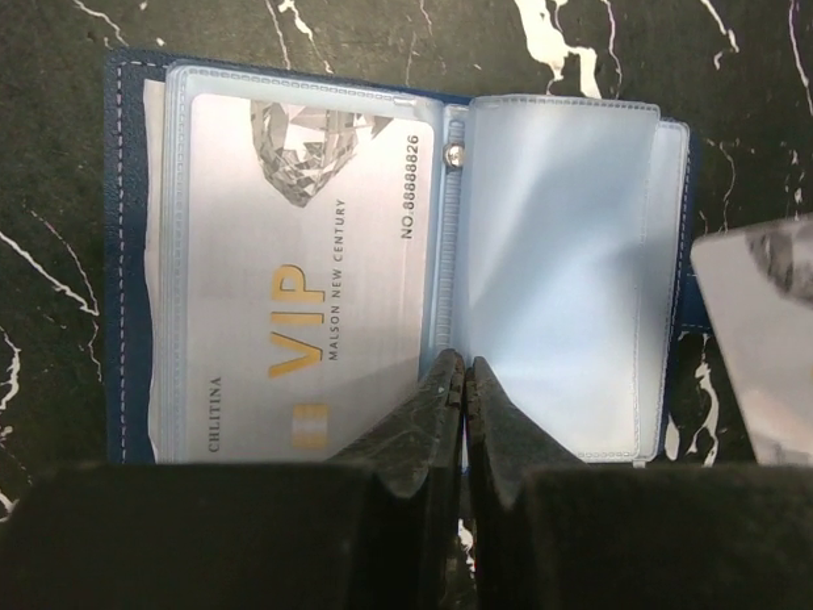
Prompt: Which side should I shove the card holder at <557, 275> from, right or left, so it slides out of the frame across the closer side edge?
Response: left

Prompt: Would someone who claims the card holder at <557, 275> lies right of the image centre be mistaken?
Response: no

